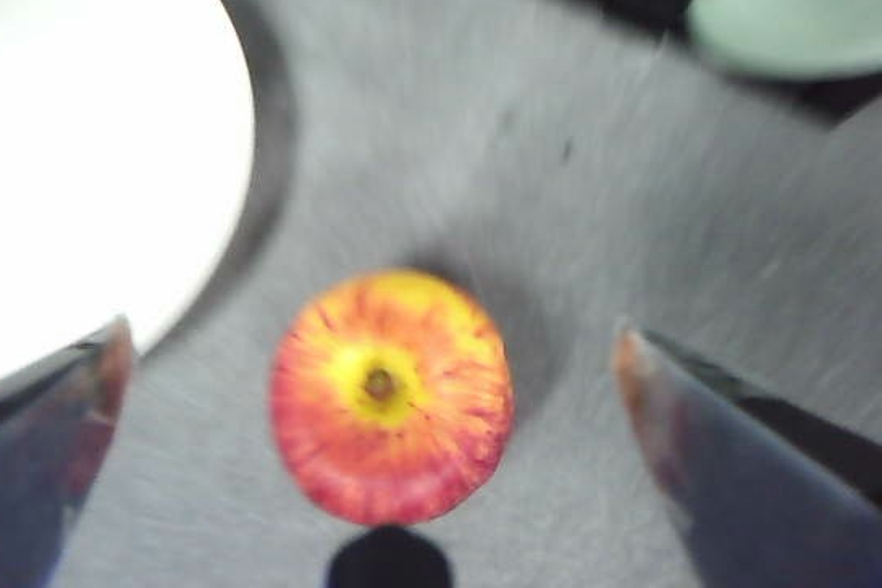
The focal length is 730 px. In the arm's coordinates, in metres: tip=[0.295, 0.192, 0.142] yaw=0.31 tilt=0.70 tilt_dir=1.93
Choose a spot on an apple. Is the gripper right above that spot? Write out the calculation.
Apple: at (391, 394)
Going straight down, the gripper lands at: (384, 371)
Offset right in the image ~ 0.001 m
Offset up in the image ~ -0.006 m
Image right, in the arm's axes = (cos(yaw), sin(yaw)) = (cos(0.31), sin(0.31)) = (0.952, 0.305)
Image up, in the arm's axes = (-sin(yaw), cos(yaw)) = (-0.305, 0.952)
Move = offset right * image right + offset up * image up = 0.001 * (0.952, 0.305) + (-0.006) * (-0.305, 0.952) = (0.003, -0.005) m
Target = tip + move = (0.295, 0.192) + (0.003, -0.005) = (0.298, 0.187) m
Length of the move = sqrt(0.003**2 + (-0.005)**2) = 0.006 m
Lined up (within 0.02 m)? 0.006 < 0.02, so yes
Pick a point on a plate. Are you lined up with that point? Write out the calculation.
Plate: at (28, 136)
Going straight down, the gripper lands at: (384, 371)
Offset right in the image ~ -0.139 m
Offset up in the image ~ 0.092 m
Image right, in the arm's axes = (cos(yaw), sin(yaw)) = (cos(0.31), sin(0.31)) = (0.952, 0.305)
Image up, in the arm's axes = (-sin(yaw), cos(yaw)) = (-0.305, 0.952)
Move = offset right * image right + offset up * image up = -0.139 * (0.952, 0.305) + 0.092 * (-0.305, 0.952) = (-0.160, 0.045) m
Target = tip + move = (0.295, 0.192) + (-0.160, 0.045) = (0.135, 0.237) m
Length of the move = sqrt((-0.160)**2 + 0.045**2) = 0.166 m
Lined up (within 0.02 m)? 0.166 >= 0.02, so no
